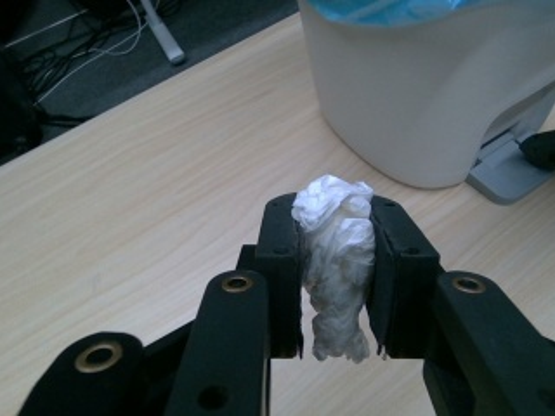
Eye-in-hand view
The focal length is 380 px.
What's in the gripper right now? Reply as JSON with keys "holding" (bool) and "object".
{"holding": true, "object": "crumpled white tissue or plastic wad"}
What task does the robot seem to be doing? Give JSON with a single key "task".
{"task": "throwing trash into a bin"}
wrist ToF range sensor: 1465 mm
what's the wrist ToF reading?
The wrist ToF sensor reads 1465 mm.
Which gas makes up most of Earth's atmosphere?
Nitrogen makes up most of it, at about 78% by volume.
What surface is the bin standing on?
Light wood-grain tabletop
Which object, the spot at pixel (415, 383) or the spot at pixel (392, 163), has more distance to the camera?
the spot at pixel (392, 163)
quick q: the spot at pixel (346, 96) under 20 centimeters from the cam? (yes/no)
no
